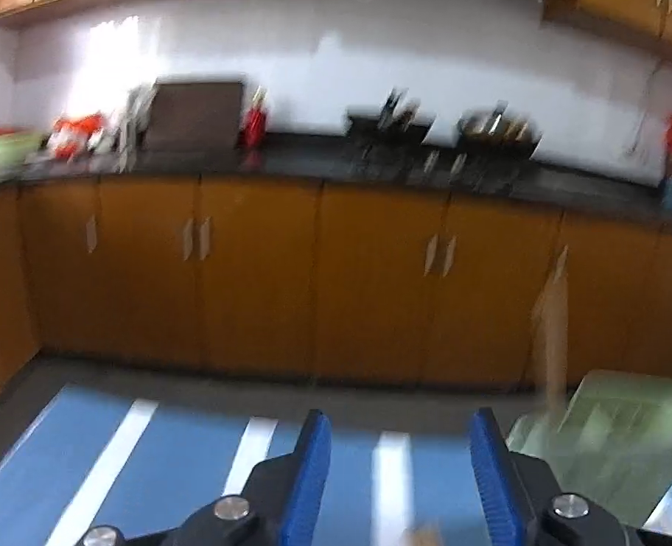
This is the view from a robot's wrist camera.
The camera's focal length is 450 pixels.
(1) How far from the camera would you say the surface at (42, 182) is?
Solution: Roughly 1.336 m.
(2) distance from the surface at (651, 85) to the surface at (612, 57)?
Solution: Roughly 0.246 m.
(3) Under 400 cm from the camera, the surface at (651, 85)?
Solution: Yes.
